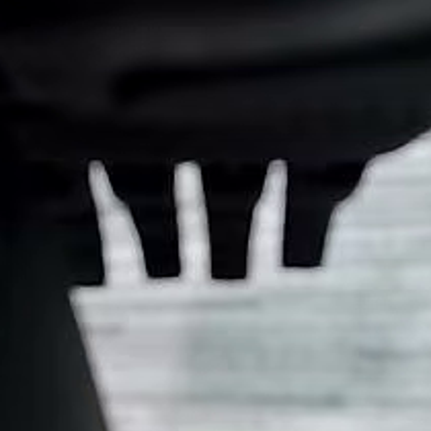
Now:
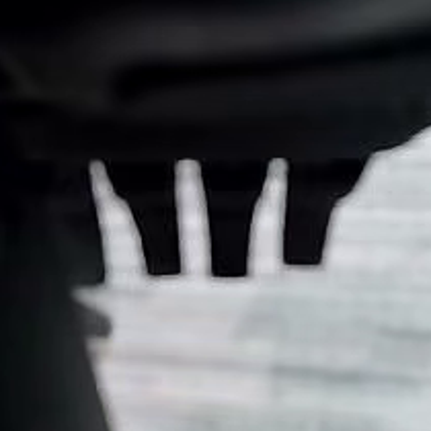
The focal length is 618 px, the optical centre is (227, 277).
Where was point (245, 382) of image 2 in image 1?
[225, 417]
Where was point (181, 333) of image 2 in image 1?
[157, 370]
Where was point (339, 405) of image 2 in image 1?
out of view
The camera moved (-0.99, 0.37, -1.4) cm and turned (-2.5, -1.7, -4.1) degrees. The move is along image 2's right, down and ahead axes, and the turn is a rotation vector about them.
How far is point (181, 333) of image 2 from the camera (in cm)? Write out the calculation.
In image 1: (157, 370)
Lens distortion: small
Corrected for the turn = (157, 370) rotated by (2.5, 1.7, 4.1) degrees = (170, 338)
Disparity in x = 170 − 181 = -11 px
Pixels from centre = 170 − 227 = -57 px
Depth = (focal length × move right − pixels from centre × move ahead) / disparity = (618 × (-0.99) − (-57) × (-1.4)) / (-11) = (-611.82 − 79.8) / (-11) = -691.62 / (-11) = 62.9 cm
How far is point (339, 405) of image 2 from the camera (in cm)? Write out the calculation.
In image 1: out of view, so can't triangulate
Depth by eye ≈ 57.7 cm
